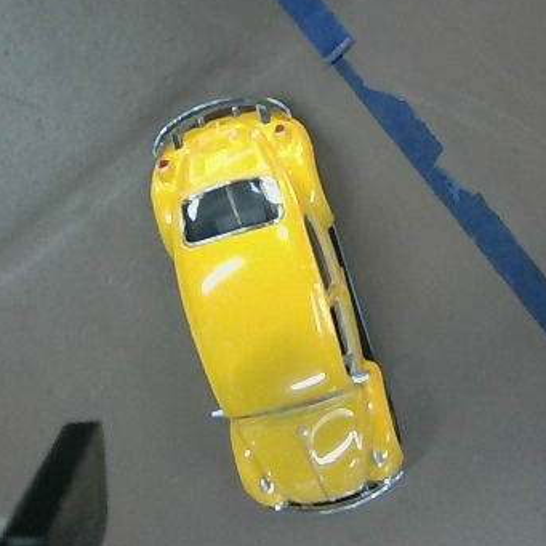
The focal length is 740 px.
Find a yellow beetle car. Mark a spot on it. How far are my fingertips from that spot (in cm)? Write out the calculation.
Where the fingertips would meet: pixel (325, 436), depth: about 16.0 cm
Yellow beetle car: pixel (240, 204), depth: about 19.3 cm
Forward = object depth - fingertip depth = 19.3 - 16.0 = 3.3 cm
Right of the fingertips: about -2.0 cm
Down from the fingertips: about -4.8 cm
Total distance = sqrt(forward^2 + right^2 + down^2) = sqrt(3.3^2 + (-2.0)^2 + (-4.8)^2) = 6.2 cm
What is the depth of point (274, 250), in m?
0.188
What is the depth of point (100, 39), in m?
0.223
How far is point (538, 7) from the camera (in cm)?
21.1
